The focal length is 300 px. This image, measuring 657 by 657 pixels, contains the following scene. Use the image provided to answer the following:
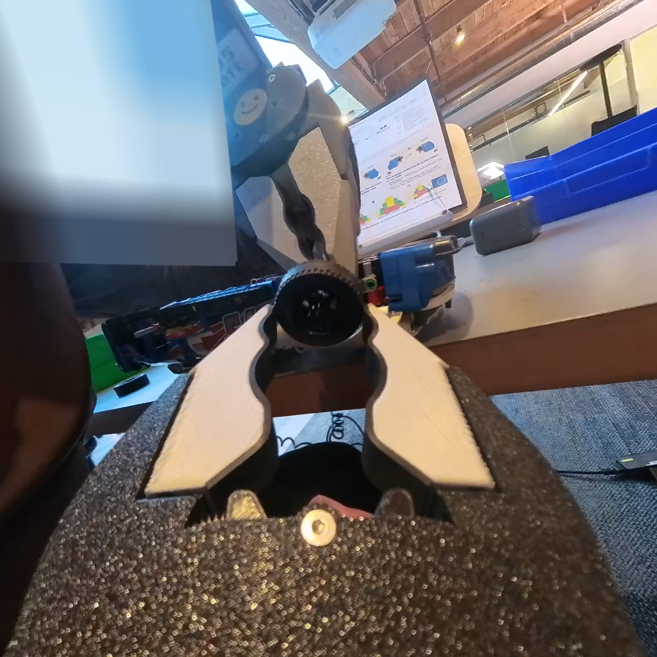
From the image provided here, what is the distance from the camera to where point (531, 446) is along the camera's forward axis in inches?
2.78

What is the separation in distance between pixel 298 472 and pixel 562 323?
0.25 meters

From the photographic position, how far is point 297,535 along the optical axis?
0.05 metres

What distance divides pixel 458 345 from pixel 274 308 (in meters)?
0.09

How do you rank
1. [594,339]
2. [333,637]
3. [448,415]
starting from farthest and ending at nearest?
[594,339] → [448,415] → [333,637]

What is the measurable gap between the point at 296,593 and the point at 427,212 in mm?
718

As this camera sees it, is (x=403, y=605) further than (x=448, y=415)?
No

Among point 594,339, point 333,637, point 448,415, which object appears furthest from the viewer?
point 594,339

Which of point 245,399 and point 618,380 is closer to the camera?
point 245,399

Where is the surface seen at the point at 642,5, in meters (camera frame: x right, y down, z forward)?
(4.511, -4.649, 4.578)

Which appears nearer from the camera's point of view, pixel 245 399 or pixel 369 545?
pixel 369 545

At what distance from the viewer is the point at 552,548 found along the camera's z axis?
0.172ft

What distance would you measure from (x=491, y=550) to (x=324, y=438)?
4.388 ft

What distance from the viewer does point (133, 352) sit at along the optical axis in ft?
0.75

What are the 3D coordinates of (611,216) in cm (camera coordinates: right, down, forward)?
(28.6, -11.3, 31.3)

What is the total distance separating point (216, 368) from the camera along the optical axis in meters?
0.09

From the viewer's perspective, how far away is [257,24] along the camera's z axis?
3613mm

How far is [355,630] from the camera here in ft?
0.13

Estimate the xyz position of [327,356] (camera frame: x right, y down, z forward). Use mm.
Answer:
(-1, 20, 201)

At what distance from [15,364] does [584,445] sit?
3.926 ft

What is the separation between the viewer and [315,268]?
5.15 inches

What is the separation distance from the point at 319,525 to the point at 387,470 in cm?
2.4

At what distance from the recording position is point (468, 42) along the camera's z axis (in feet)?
16.31
